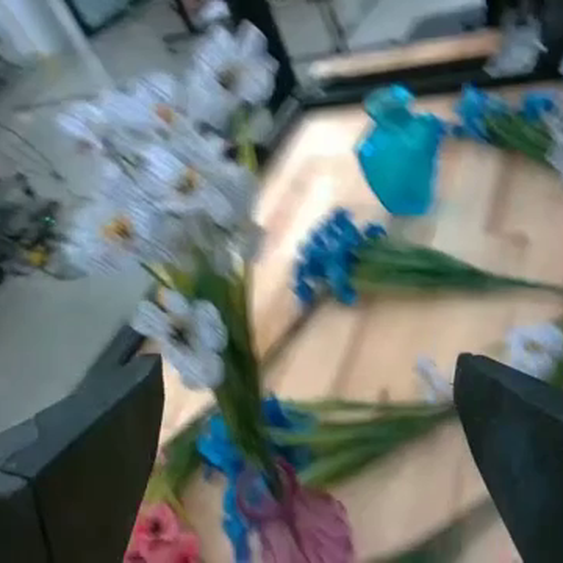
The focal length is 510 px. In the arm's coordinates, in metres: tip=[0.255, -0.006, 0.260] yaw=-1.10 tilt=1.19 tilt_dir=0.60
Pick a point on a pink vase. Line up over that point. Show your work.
Pink vase: at (297, 521)
Spot straight below the gripper: below the image
Gap right in the image: about -0.060 m
Gap up in the image: about 0.058 m
Image right, in the arm's axes = (cos(yaw), sin(yaw)) = (cos(-1.10), sin(-1.10)) = (0.454, -0.891)
Image up, in the arm's axes = (-sin(yaw), cos(yaw)) = (0.891, 0.454)
Move = gap right * image right + gap up * image up = -0.060 * (0.454, -0.891) + 0.058 * (0.891, 0.454) = (0.024, 0.080) m
New position = tip + move = (0.255, -0.006) + (0.024, 0.080) = (0.279, 0.074) m
Length of the move = sqrt(0.024^2 + 0.080^2) = 0.084 m
Lined up already (within 0.02 m)? 0.084 >= 0.02, so no
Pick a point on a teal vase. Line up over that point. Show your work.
Teal vase: at (398, 149)
Spot straight below the gripper: below the image
Gap right in the image: about 0.066 m
Gap up in the image: about 0.393 m
Image right, in the arm's axes = (cos(yaw), sin(yaw)) = (cos(-1.10), sin(-1.10)) = (0.454, -0.891)
Image up, in the arm's axes = (-sin(yaw), cos(yaw)) = (0.891, 0.454)
Move = gap right * image right + gap up * image up = 0.066 * (0.454, -0.891) + 0.393 * (0.891, 0.454) = (0.380, 0.120) m
New position = tip + move = (0.255, -0.006) + (0.380, 0.120) = (0.635, 0.114) m
Length of the move = sqrt(0.380^2 + 0.120^2) = 0.398 m
Lined up already (within 0.02 m)? 0.398 >= 0.02, so no
